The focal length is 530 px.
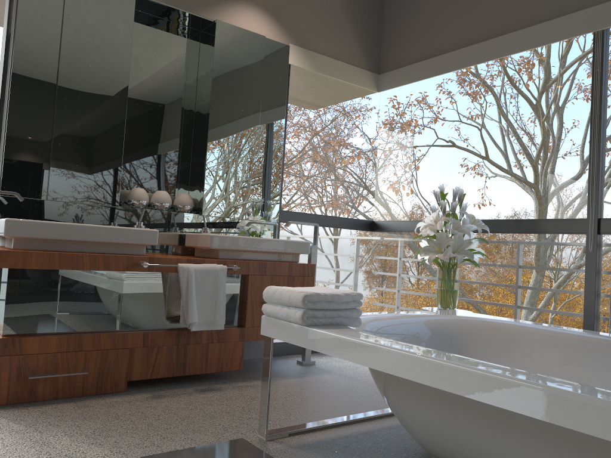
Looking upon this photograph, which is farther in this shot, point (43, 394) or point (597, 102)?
point (597, 102)

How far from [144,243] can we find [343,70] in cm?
229

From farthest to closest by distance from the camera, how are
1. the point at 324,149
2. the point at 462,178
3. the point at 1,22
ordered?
1. the point at 324,149
2. the point at 1,22
3. the point at 462,178

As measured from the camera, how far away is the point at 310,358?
12.2 feet

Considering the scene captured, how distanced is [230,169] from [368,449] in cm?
211

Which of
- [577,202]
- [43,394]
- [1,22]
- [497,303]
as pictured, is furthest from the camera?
[1,22]

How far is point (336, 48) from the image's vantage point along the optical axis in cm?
425

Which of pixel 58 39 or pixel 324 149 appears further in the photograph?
pixel 324 149

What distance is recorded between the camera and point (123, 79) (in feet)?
10.5

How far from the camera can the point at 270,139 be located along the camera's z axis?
3849mm

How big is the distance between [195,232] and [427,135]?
396 centimetres

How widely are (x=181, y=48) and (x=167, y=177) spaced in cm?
90

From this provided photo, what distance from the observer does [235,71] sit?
3654mm

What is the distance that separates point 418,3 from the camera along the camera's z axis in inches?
167

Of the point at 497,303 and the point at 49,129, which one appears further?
the point at 497,303

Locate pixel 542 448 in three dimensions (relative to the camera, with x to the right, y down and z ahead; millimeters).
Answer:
(678, 644, 1513)

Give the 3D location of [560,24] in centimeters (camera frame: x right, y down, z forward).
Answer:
(158, -123, 327)

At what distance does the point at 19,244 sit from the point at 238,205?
1.46m

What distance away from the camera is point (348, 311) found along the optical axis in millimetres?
2124

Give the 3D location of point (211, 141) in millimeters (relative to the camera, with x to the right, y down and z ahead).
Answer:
(-629, -554, 3543)

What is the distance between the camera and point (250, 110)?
12.2 feet

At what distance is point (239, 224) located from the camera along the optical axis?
145 inches

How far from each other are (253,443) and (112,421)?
2.13 feet
